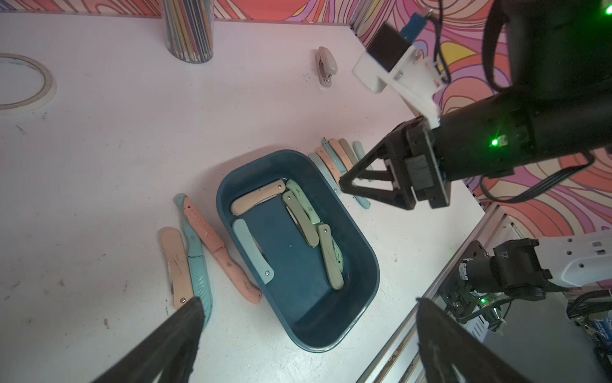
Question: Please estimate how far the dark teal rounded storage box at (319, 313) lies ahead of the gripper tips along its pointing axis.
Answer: 0.137 metres

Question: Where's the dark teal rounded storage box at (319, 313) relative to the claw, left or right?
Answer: right

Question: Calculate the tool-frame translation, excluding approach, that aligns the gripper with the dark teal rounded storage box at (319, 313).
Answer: right: 0.020 metres / down: 0.202 metres

